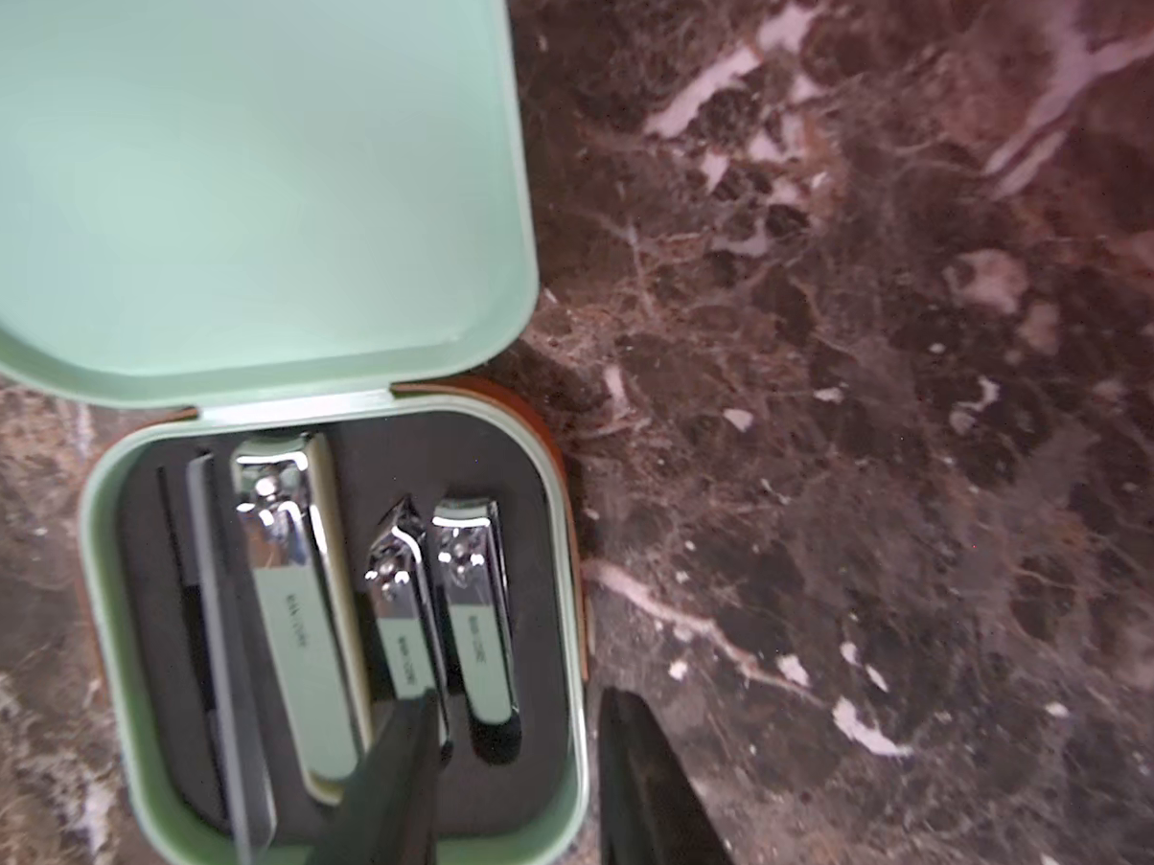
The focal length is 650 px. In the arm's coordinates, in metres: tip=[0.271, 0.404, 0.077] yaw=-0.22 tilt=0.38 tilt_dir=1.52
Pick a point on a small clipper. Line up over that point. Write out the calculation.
Small clipper: at (473, 609)
Spot straight below the gripper: (528, 588)
Gap right in the image ≈ -0.012 m
Gap up in the image ≈ -0.004 m
Image right, in the arm's axes = (cos(yaw), sin(yaw)) = (cos(-0.22), sin(-0.22)) = (0.976, -0.218)
Image up, in the arm's axes = (-sin(yaw), cos(yaw)) = (0.218, 0.976)
Move = gap right × image right + gap up × image up = -0.012 × (0.976, -0.218) + (-0.004) × (0.218, 0.976) = (-0.013, -0.001) m
Target = tip + move = (0.271, 0.404) + (-0.013, -0.001) = (0.258, 0.403) m
Length of the move = √((-0.013)² + (-0.001)²) = 0.013 m
Lined up before the move (within 0.02 m)? 0.013 < 0.02, so yes
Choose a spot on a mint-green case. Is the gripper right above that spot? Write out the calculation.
Mint-green case: at (101, 570)
Spot straight below the gripper: (528, 588)
Gap right in the image ≈ -0.096 m
Gap up in the image ≈ 0.002 m
Image right, in the arm's axes = (cos(yaw), sin(yaw)) = (cos(-0.22), sin(-0.22)) = (0.976, -0.218)
Image up, in the arm's axes = (-sin(yaw), cos(yaw)) = (0.218, 0.976)
Move = gap right × image right + gap up × image up = -0.096 × (0.976, -0.218) + 0.002 × (0.218, 0.976) = (-0.093, 0.023) m
Target = tip + move = (0.271, 0.404) + (-0.093, 0.023) = (0.178, 0.427) m
Length of the move = √((-0.093)² + 0.023²) = 0.096 m
Lined up (within 0.02 m)? 0.096 ≥ 0.02, so no
